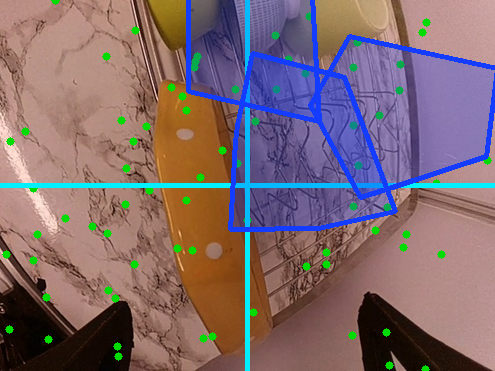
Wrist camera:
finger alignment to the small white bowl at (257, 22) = 1.0 cm right, 11.7 cm up
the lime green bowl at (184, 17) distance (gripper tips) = 17.4 cm
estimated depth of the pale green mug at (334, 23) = 20.6 cm
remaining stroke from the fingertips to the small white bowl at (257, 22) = 14.1 cm
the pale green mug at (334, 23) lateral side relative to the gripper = Right
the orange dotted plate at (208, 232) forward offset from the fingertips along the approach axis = 1.7 cm
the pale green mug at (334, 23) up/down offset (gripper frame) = 12.8 cm up
